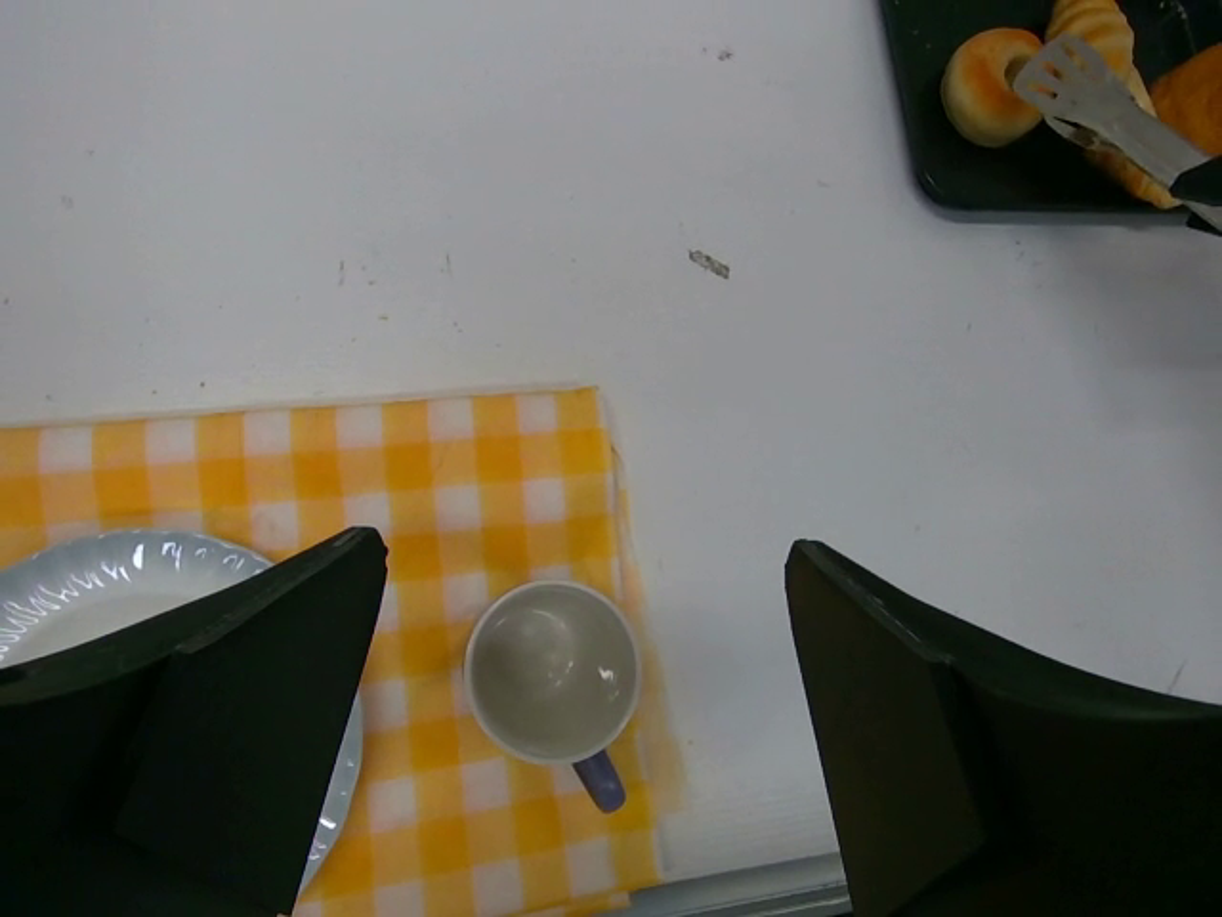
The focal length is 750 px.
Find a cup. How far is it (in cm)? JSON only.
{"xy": [554, 658], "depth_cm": 39.7}
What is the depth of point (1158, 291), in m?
0.599
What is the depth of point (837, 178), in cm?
54.6
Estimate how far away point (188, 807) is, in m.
0.082
